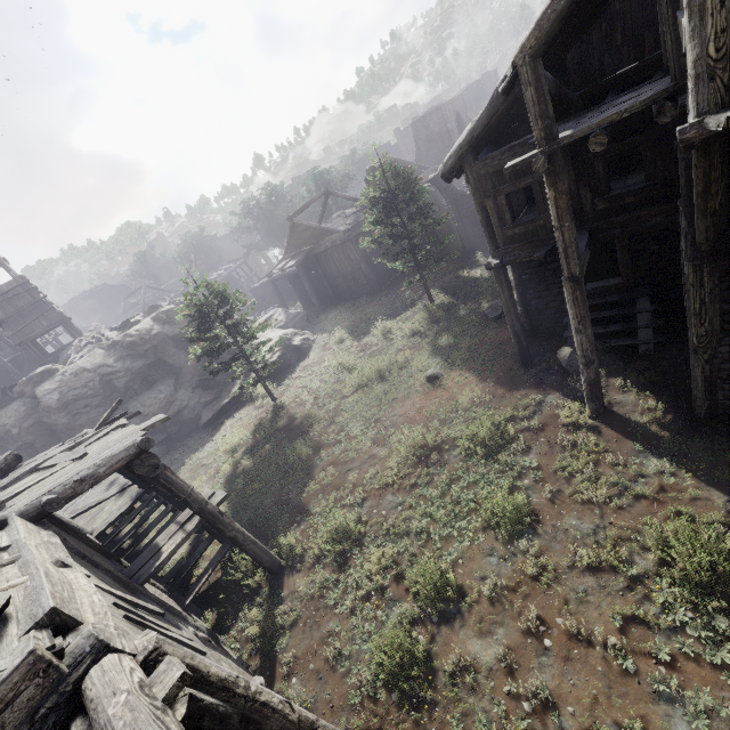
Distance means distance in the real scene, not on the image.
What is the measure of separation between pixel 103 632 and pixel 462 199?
28013mm

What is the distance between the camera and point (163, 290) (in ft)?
177

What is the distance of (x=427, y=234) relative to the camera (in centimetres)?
3319

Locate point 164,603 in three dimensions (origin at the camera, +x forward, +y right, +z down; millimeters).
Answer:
(8398, -4606, 5498)

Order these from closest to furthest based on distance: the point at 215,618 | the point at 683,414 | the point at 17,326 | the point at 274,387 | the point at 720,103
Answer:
the point at 720,103, the point at 683,414, the point at 215,618, the point at 274,387, the point at 17,326

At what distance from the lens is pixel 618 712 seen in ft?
18.0

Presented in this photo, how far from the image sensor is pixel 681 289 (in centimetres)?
1166

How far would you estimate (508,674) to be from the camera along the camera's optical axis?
254 inches

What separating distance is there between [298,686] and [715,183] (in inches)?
463

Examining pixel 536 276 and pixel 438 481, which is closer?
pixel 438 481

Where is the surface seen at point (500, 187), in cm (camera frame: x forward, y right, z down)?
(1036, 384, -503)

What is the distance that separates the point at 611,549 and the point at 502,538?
2.17 metres

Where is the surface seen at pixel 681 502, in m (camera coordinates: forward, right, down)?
(7.57, 6.56, 2.85)

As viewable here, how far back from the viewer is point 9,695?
3.15 m

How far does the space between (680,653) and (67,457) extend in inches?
494

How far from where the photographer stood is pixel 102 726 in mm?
2793

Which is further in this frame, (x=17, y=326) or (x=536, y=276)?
(x=17, y=326)

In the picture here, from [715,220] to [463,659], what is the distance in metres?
8.91

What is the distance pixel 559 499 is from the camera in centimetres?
886

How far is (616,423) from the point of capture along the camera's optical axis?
9.96 meters

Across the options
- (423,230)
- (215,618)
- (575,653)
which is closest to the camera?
(575,653)

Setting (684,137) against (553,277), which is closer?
(684,137)

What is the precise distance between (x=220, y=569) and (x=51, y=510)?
6247mm
